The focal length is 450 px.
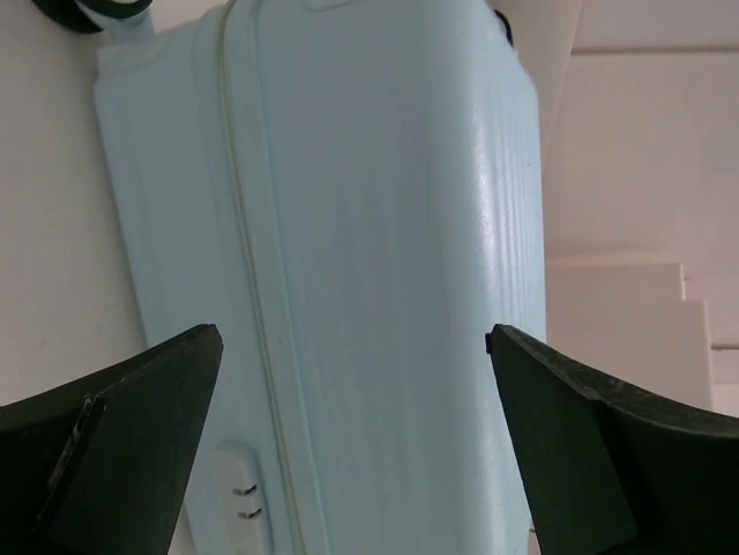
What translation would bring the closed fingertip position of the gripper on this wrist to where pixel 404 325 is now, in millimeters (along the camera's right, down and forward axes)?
(21, 3, 65)

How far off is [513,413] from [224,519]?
0.244 m

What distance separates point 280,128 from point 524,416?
0.549 ft

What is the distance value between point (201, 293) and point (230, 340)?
1.28 inches

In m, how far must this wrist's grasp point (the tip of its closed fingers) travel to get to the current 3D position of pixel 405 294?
0.065

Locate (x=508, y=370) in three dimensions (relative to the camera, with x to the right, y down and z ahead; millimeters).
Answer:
(40, 25, 132)

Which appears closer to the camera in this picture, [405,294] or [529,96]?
[405,294]

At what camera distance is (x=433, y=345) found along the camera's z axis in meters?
0.212

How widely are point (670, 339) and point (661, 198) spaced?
0.952ft

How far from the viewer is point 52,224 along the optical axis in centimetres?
26.1

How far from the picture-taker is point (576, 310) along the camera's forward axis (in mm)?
984

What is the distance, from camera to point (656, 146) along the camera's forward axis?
0.667 meters

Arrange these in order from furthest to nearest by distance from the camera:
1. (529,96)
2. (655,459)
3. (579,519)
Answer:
(529,96), (579,519), (655,459)

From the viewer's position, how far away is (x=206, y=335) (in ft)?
0.454

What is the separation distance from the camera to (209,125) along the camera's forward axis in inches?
9.09

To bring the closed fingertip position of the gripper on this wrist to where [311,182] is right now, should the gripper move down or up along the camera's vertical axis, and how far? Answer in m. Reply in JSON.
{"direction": "up", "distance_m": 0.065}

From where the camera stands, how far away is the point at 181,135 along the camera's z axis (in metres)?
0.243

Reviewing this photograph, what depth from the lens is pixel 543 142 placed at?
0.695 meters

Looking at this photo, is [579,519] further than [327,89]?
No

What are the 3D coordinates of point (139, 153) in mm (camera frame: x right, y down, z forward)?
(-135, -76, 259)

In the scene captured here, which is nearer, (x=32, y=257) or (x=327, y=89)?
(x=327, y=89)

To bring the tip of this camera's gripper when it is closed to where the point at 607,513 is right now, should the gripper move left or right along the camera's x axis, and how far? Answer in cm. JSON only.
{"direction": "right", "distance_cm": 4.7}

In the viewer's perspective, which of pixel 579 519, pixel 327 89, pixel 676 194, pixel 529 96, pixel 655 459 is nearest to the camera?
pixel 655 459

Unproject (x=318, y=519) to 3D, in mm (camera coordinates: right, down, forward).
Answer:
(-32, 139, 265)

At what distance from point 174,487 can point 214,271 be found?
0.155 meters

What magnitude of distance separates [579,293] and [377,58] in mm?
930

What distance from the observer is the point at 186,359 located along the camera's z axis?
123 mm
